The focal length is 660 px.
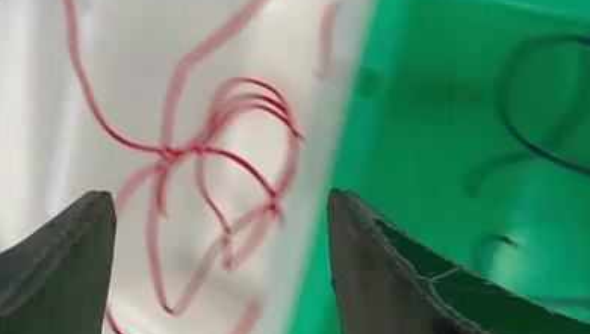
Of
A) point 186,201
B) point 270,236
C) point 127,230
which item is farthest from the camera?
point 127,230

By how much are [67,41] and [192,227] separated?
14.1 cm

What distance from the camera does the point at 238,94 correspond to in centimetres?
29.3

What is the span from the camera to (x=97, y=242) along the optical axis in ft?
0.416

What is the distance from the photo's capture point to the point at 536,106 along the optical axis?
214mm

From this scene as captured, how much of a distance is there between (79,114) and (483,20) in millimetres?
252

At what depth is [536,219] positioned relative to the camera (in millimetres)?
222

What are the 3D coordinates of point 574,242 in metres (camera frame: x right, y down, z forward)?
(0.086, 0.023, 0.216)

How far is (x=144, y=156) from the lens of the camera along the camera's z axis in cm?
33.2

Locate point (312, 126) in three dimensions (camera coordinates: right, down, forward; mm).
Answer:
(6, -17, 272)

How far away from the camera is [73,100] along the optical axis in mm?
364

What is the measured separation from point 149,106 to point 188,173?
0.043m

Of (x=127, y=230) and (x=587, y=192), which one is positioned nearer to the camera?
(x=587, y=192)

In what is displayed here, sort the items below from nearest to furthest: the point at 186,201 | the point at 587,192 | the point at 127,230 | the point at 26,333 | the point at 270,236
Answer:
the point at 26,333 < the point at 587,192 < the point at 270,236 < the point at 186,201 < the point at 127,230

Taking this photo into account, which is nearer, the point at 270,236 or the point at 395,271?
the point at 395,271

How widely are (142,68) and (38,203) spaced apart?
0.413ft

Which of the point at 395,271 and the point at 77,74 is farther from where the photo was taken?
the point at 77,74

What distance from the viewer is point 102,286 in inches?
5.22

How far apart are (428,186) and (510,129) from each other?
0.105 ft

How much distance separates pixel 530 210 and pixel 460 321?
155 mm

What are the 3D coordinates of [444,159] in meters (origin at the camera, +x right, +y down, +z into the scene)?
(0.047, -0.003, 0.218)

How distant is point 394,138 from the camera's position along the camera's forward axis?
19.3 centimetres

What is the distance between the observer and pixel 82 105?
359mm
